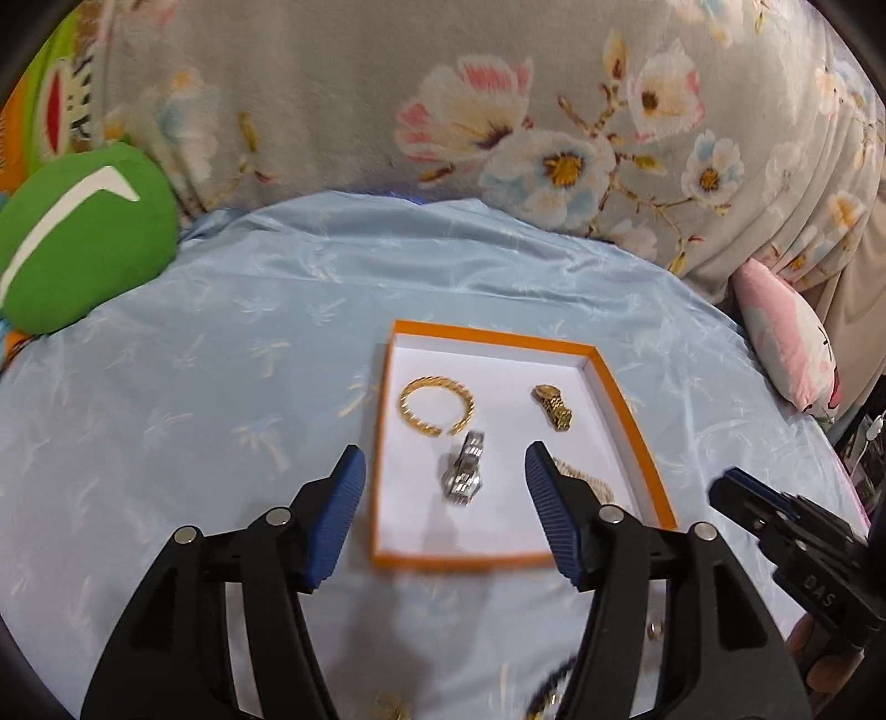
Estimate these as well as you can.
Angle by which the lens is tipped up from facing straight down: 50°
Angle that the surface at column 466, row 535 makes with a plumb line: 89°
